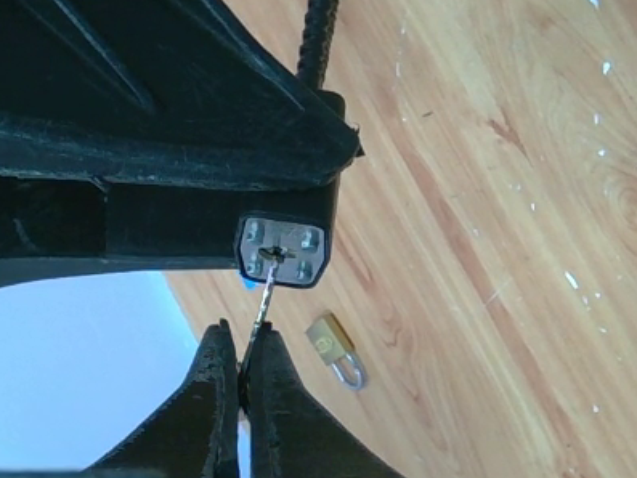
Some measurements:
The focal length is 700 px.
For the log: distance between point column 592, row 97 and point column 236, row 36?
Options: 13 centimeters | 8 centimeters | 20 centimeters | 32 centimeters
=> 20 centimeters
Estimate the camera's range to point column 592, row 97.
Options: 18 centimeters | 7 centimeters | 29 centimeters | 11 centimeters
=> 29 centimeters
which one is more distant point column 82, row 130 or point column 470, row 345
Options: point column 470, row 345 | point column 82, row 130
=> point column 470, row 345
In this picture, how far from the camera is point column 547, row 429?
Options: 97 centimeters | 38 centimeters | 61 centimeters
=> 38 centimeters
Which sits closer to the camera, point column 448, row 427 or point column 236, row 36, in this frame?
Options: point column 448, row 427 | point column 236, row 36
=> point column 236, row 36
